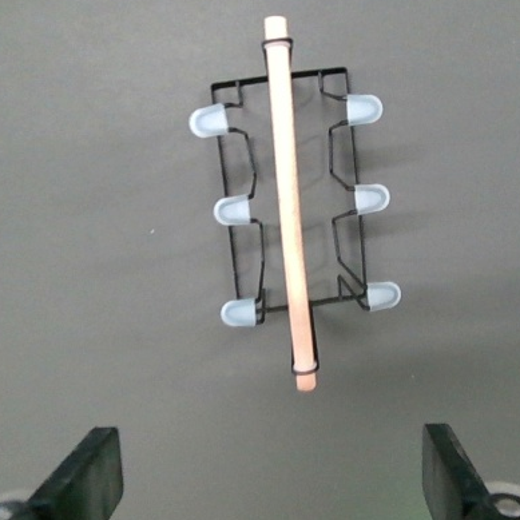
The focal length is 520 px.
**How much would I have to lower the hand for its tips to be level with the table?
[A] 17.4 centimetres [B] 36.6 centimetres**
B

